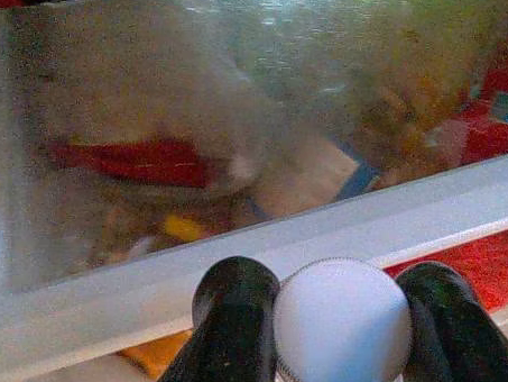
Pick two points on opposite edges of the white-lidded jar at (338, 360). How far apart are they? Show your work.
Actual size ≈ 2.3 cm
Edge pixels: (278, 360), (404, 361)
Size in pixels = √((404 - 278)² + (361 - 360)²) = 126 px
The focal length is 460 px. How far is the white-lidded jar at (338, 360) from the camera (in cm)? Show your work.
Distance = focal length × actual size / size in pixels = 460 × 2.3 / 126 = 8.4 cm
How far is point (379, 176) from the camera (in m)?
0.335
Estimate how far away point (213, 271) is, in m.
0.097
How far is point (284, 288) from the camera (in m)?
0.091
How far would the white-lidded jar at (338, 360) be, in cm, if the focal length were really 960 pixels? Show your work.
Distance = focal length × actual size / size in pixels = 960 × 2.3 / 126 = 17.5 cm
